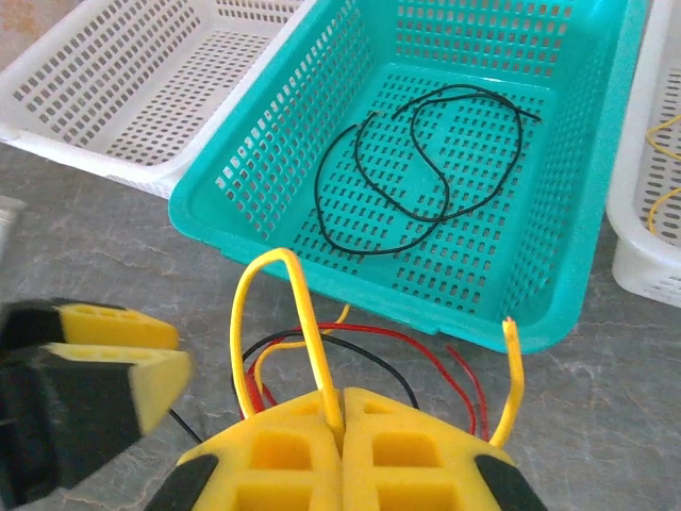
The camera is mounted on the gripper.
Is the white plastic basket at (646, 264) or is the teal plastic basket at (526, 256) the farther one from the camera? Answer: teal plastic basket
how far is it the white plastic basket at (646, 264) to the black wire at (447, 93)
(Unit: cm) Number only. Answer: 26.9
